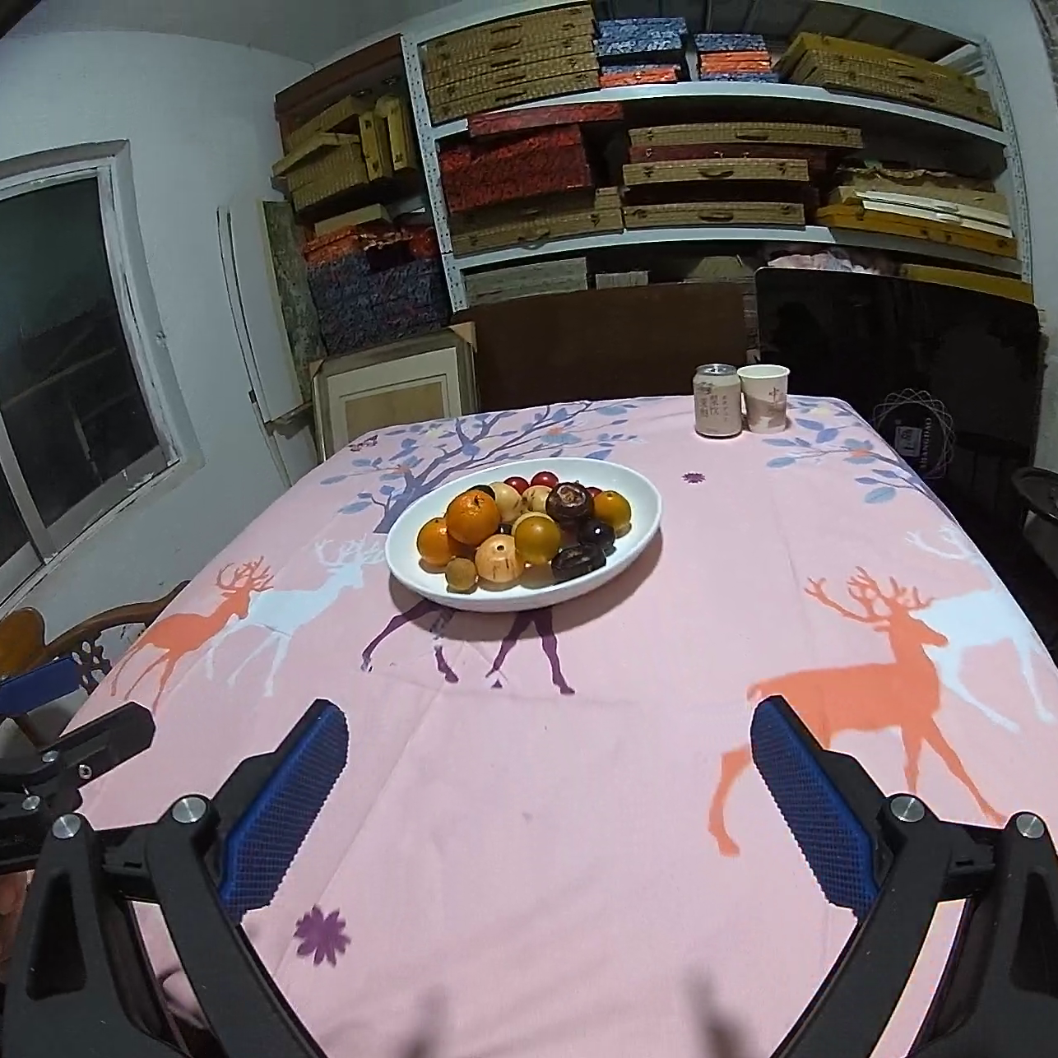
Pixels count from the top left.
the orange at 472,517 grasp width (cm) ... 4.5
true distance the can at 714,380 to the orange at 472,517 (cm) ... 38.7
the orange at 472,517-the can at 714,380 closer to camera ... orange
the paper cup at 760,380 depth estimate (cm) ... 58.8
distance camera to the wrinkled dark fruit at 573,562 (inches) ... 15.6
